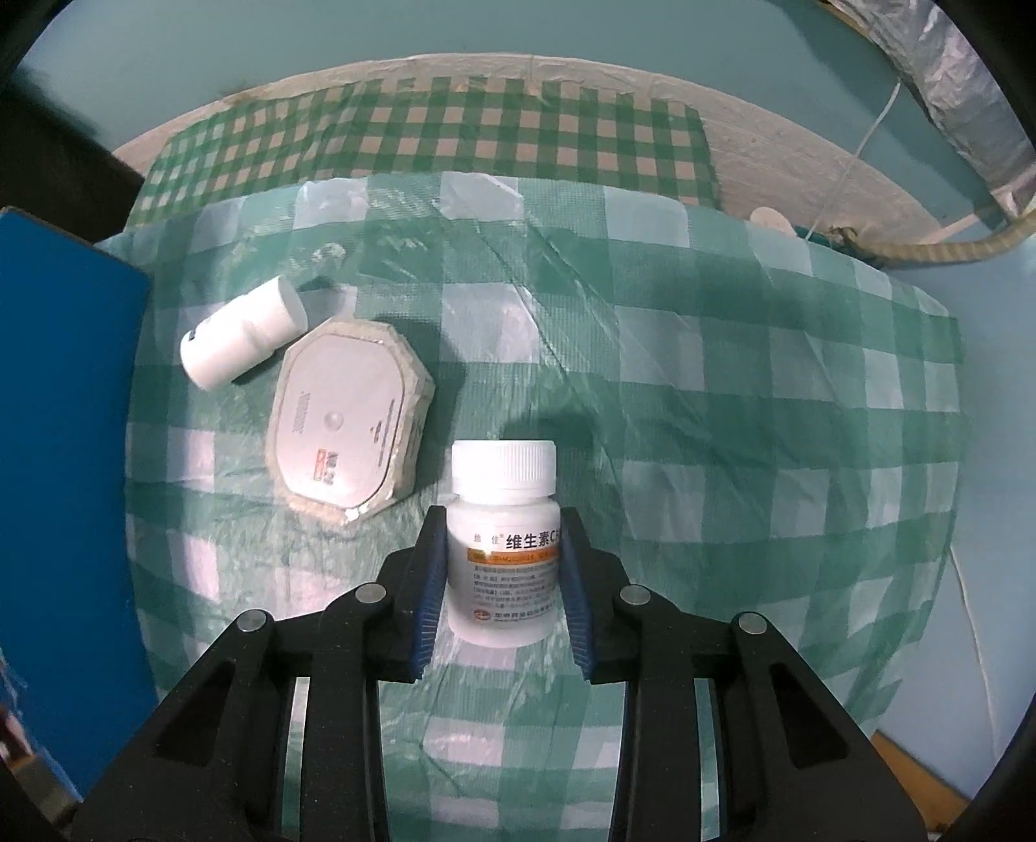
False or true: the white pill bottle at [502, 519] is not smaller than the white round lid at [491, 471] in real life?
[a] false
[b] true
[b]
If you wanted to hide one of these under the other, which would go underneath, the white pill bottle at [502, 519] or the white round lid?
[a] the white pill bottle
[b] the white round lid
[b]
